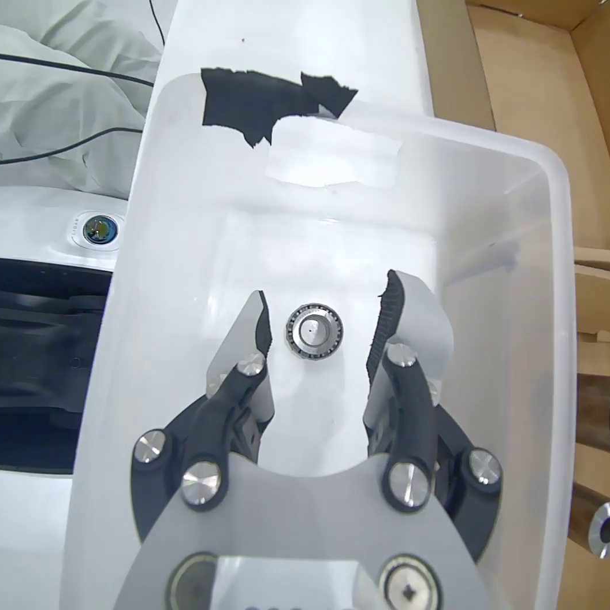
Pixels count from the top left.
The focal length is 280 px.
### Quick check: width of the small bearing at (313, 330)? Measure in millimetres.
37

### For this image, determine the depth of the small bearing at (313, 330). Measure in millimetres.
193

